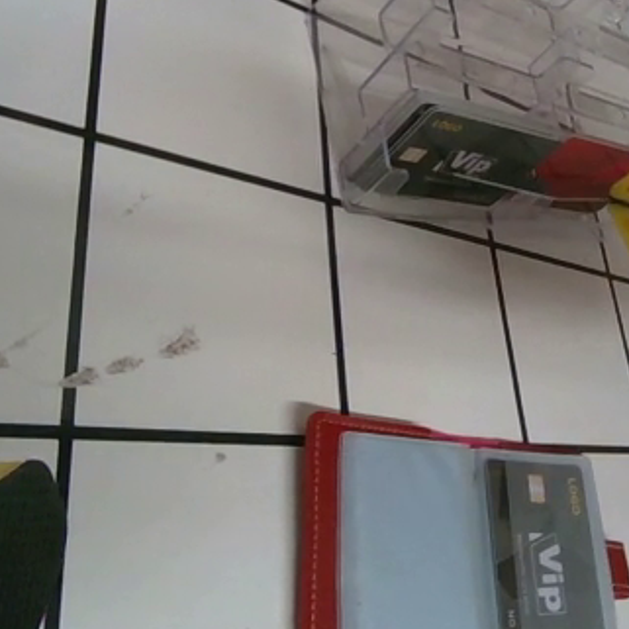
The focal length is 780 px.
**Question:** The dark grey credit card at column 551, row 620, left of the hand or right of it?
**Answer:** right

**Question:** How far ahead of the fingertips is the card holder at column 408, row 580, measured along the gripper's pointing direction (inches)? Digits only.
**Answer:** 4.4

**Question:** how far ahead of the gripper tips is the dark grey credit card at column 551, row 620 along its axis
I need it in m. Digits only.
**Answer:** 0.129

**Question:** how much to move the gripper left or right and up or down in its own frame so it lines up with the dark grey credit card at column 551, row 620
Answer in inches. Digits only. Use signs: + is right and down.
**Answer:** [1.9, 7.8]

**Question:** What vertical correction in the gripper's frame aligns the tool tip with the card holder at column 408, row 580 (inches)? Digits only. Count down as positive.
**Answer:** 6.2

